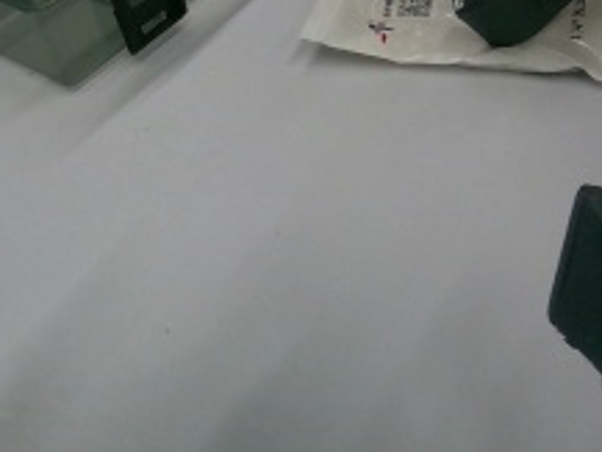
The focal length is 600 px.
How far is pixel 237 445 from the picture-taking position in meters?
0.12

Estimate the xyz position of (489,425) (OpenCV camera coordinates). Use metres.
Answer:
(0.037, 0.040, 0.125)

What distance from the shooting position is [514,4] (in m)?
0.19

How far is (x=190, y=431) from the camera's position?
0.413 feet

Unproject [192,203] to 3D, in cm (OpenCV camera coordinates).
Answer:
(-3.1, -0.6, 16.7)

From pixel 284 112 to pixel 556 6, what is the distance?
0.284ft

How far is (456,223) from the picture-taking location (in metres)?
0.16

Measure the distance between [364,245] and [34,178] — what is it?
10.2cm

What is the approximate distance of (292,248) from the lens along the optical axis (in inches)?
6.12

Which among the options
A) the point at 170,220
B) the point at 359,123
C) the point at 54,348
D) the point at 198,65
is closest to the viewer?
the point at 54,348

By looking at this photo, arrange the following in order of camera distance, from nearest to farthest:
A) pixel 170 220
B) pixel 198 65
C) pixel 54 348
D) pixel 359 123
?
pixel 54 348, pixel 170 220, pixel 359 123, pixel 198 65

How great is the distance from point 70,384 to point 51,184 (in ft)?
0.23

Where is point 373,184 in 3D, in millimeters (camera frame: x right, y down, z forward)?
(19, -11, 168)

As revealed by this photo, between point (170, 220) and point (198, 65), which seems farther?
point (198, 65)

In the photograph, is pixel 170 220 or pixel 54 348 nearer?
pixel 54 348

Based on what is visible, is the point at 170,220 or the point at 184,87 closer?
the point at 170,220

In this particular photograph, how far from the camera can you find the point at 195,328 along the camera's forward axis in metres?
0.14

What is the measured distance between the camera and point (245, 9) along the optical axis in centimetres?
22.8

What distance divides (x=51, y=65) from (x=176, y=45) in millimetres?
45

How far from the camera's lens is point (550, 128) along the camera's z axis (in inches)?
7.01

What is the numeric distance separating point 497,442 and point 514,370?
0.02 metres

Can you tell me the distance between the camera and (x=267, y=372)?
13.4 centimetres

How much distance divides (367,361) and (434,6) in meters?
0.14
